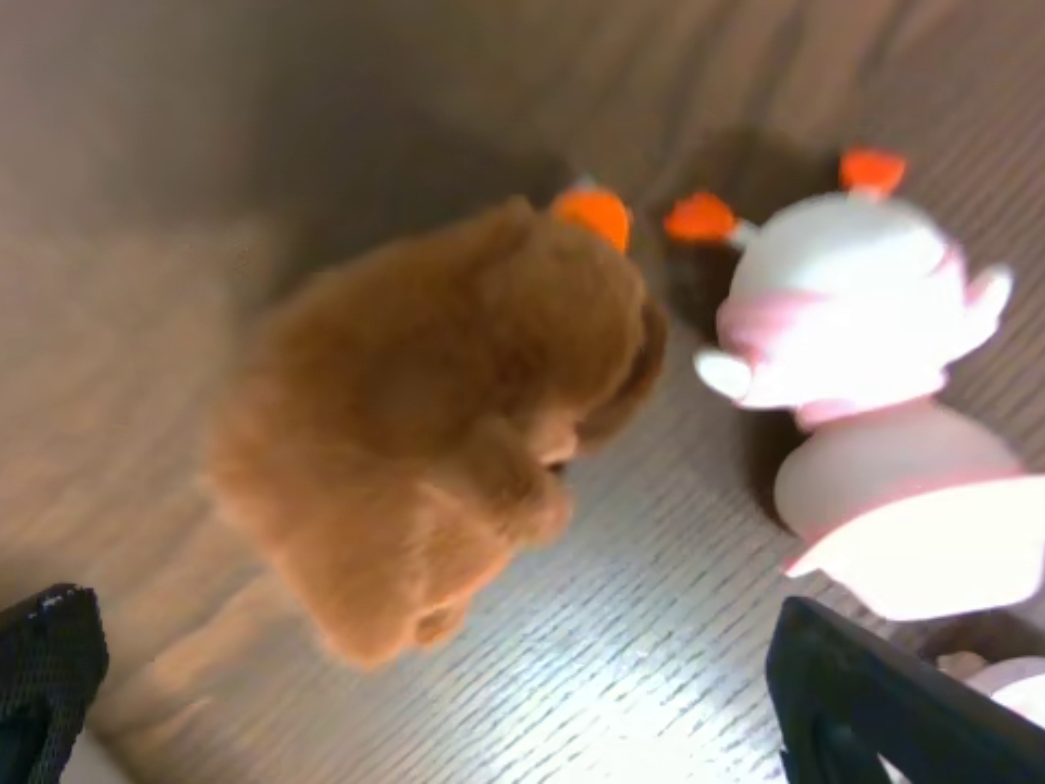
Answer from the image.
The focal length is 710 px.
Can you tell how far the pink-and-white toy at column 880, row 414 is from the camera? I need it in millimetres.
I'd estimate 167 mm.
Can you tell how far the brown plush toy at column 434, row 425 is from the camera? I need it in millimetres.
I'd estimate 147 mm.
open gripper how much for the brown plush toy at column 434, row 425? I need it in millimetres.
103 mm or so.
